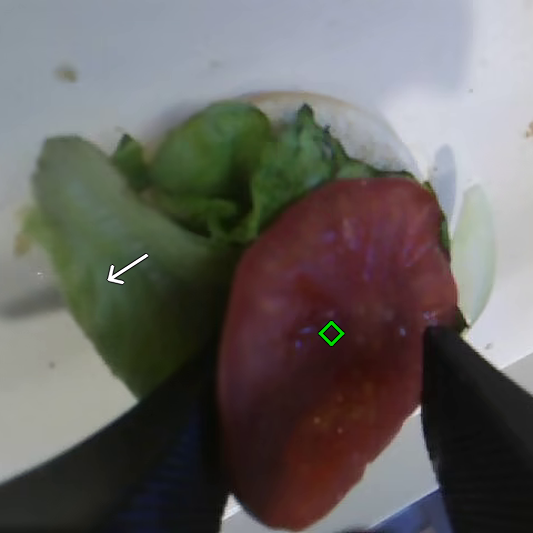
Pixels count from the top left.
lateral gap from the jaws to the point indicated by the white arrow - Left: 4.2 cm.
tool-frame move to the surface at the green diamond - Left: 0.1 cm, up: 1.7 cm, back: 1.4 cm.
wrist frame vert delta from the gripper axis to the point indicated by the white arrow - Up: 2.7 cm.
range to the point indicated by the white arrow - 10.0 cm.
